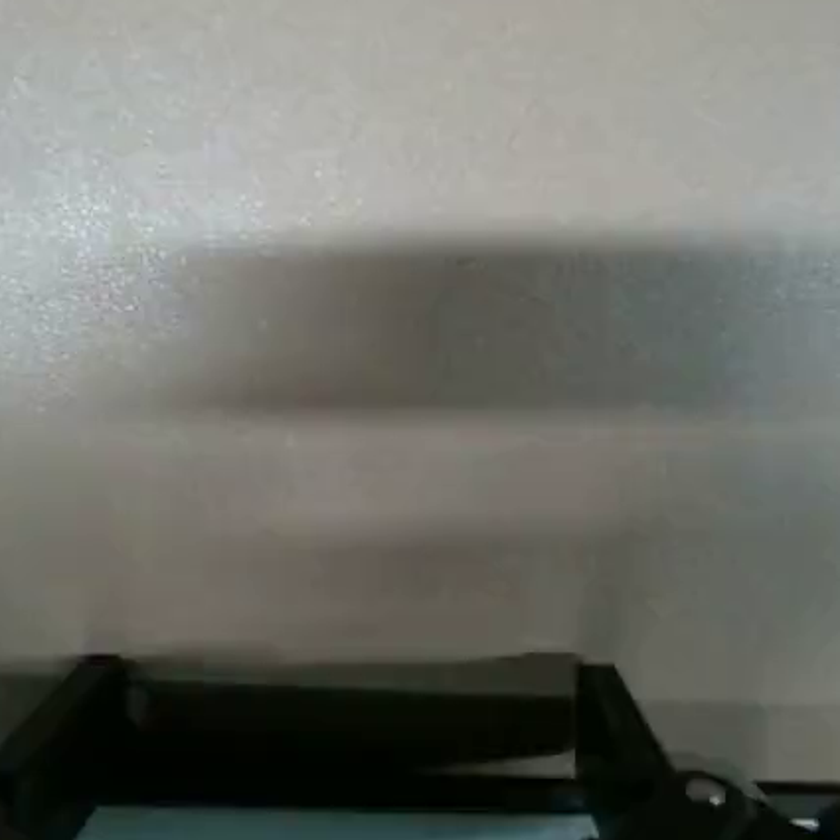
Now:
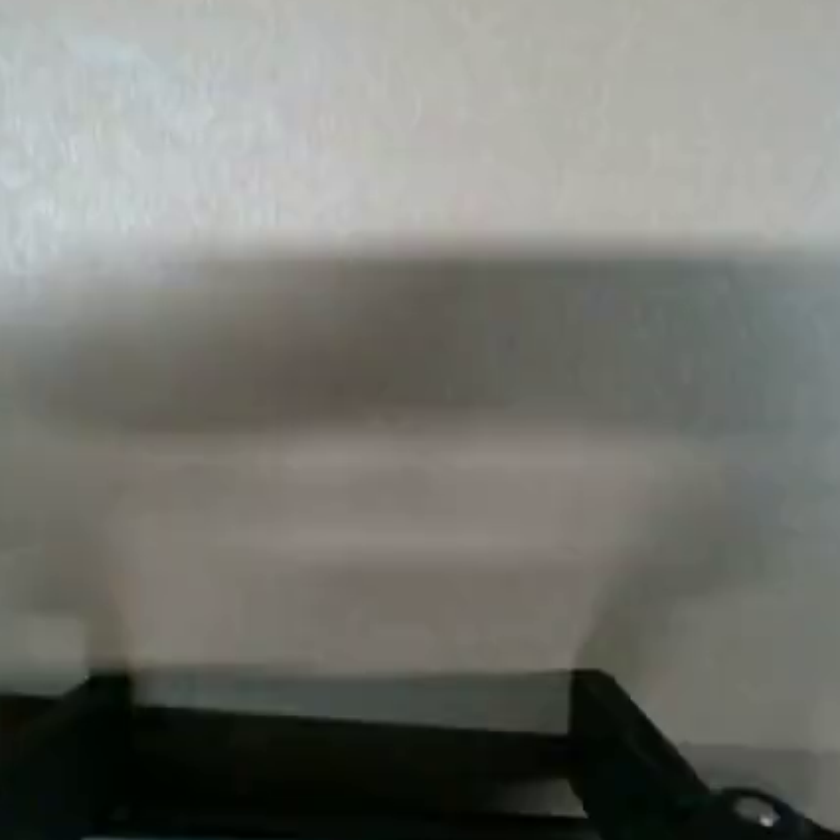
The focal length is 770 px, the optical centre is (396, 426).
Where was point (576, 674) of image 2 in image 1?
on the gripper
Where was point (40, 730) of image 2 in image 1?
on the gripper
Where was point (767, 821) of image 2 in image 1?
on the gripper
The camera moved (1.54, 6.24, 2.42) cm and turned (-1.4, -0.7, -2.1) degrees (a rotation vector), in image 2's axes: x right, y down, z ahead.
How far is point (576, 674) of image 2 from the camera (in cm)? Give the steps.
Same point in image 1: it moves with the camera, so can't triangulate
Depth ≈ 13.5 cm
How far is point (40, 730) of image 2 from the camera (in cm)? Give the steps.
Same point in image 1: it moves with the camera, so can't triangulate
Depth ≈ 11.3 cm
